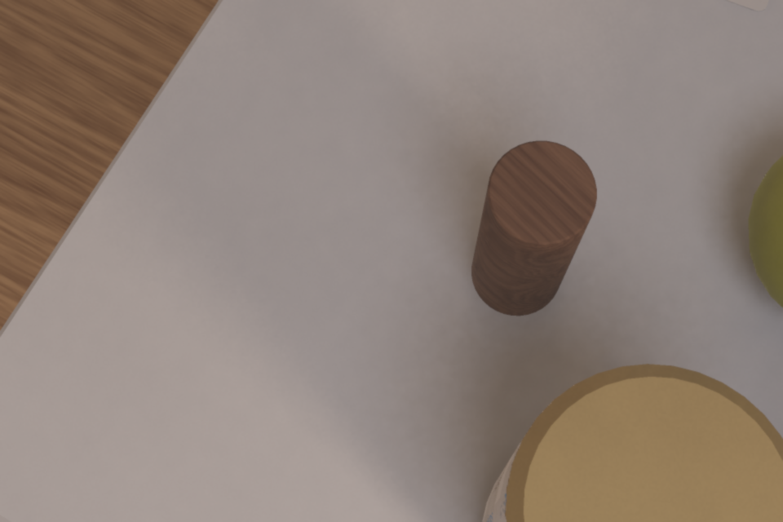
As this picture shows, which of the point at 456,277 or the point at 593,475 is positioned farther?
the point at 456,277

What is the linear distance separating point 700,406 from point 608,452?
26 millimetres

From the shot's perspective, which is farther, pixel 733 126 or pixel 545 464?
pixel 733 126

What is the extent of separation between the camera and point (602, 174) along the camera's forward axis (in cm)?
47.9

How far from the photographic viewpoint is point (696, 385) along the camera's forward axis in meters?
0.348

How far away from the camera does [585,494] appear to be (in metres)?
0.341

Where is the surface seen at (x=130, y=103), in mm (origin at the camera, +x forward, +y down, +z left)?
(1339, -150, 249)

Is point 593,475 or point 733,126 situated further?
point 733,126

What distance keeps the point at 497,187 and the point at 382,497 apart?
0.393ft

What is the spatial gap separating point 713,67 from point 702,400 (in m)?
0.178

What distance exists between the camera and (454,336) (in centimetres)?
46.4

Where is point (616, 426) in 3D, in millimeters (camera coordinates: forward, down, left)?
(346, 41, -55)

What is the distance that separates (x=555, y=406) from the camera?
0.350 meters

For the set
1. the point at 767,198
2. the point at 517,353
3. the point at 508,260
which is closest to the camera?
the point at 508,260

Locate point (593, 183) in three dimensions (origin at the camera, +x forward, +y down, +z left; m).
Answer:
(0.387, -0.021, -0.056)

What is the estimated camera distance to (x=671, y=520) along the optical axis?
0.340 meters

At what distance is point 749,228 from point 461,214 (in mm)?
95

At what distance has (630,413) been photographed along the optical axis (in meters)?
0.347

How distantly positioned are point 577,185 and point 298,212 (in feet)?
0.400

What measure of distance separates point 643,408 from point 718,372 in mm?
123

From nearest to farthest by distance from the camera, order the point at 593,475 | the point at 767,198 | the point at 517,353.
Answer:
the point at 593,475, the point at 767,198, the point at 517,353

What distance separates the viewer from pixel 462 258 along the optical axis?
1.546ft

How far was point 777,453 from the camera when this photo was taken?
0.344 metres
